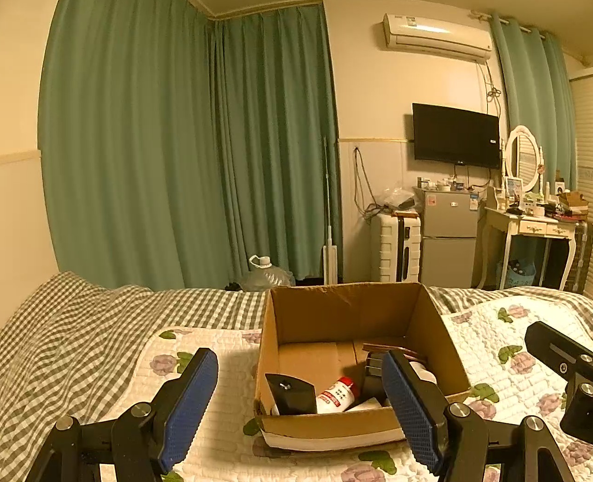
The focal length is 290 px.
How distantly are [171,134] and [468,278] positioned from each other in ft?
6.91

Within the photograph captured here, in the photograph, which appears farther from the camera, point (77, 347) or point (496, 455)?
point (77, 347)

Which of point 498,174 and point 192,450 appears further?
point 498,174

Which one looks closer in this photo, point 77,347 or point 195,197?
point 77,347

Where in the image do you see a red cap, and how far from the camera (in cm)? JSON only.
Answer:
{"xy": [347, 383], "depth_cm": 31.0}

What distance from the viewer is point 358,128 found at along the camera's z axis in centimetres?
198.3

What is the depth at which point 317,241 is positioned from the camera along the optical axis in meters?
2.27

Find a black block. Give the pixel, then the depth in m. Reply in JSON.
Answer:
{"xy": [291, 393], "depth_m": 0.198}

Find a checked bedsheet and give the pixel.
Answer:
[54,333]

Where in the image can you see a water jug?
(265, 275)

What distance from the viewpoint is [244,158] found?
2195 mm

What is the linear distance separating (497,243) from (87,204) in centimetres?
253.4

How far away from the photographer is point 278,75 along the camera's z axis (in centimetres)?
200.5

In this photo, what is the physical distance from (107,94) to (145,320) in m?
1.10

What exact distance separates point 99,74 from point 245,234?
1.68 metres

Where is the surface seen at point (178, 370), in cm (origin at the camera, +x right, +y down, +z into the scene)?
(-17.5, 18.5, 36.1)

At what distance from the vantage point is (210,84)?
1990mm

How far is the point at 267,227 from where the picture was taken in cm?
230.3

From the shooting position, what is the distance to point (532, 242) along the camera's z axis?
172.4 centimetres

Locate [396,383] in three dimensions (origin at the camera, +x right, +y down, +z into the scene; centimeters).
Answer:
(3.8, 5.3, 9.4)

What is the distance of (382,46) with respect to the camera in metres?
1.77

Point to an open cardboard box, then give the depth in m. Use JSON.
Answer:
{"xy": [441, 347], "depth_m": 0.292}
